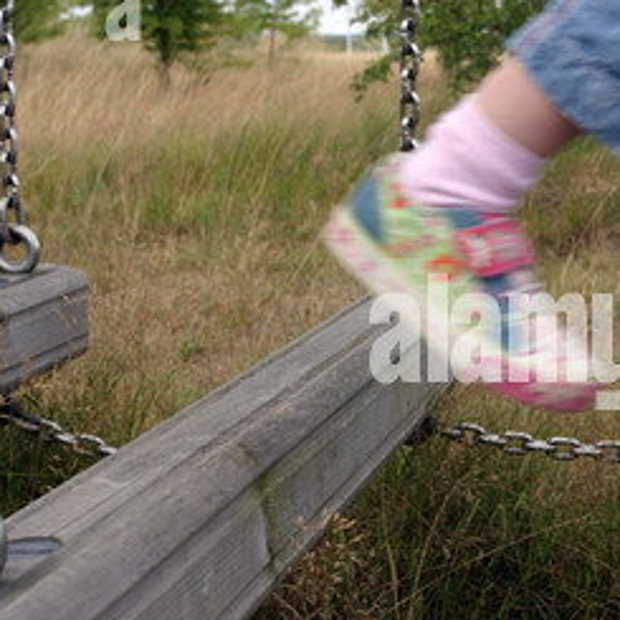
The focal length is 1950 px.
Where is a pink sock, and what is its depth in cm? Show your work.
Location: (469, 165)
Opposite edges: (406, 160), (540, 170)
Apparent span = √((540 − 406)² + (170 − 160)²) = 134 px
Real span ≈ 7.1 cm
Distance from the camera = focal length × real span ÷ apparent span = 1950 × 7.1 ÷ 134 = 103.3 cm
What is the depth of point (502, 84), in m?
1.032
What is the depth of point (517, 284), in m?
1.037
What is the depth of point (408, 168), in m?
1.040
